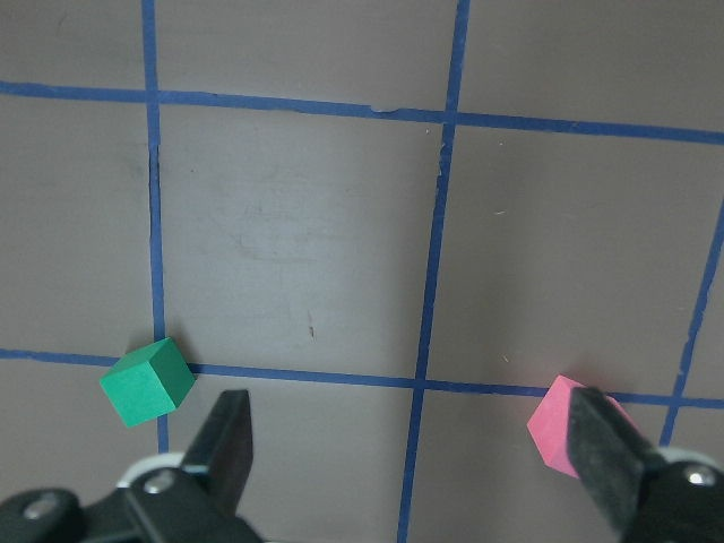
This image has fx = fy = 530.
For this image, determine the depth of the pink cube seen at (553, 421).
A) 29.5 cm B) 45.4 cm
-> B
From this vantage point, how far off is the green cube seen at (145, 381)?
A) 23.2 cm B) 43.5 cm
-> B
Could you estimate how far the point at (238, 248) is from the camera?
A) 71.3 cm B) 45.4 cm
-> B
The point at (195, 95) or the point at (299, 372), which one's closer?
A) the point at (195, 95) B) the point at (299, 372)
-> A
Of the point at (408, 502) and the point at (173, 78), which has the smaller depth?
A) the point at (408, 502) B) the point at (173, 78)
-> B
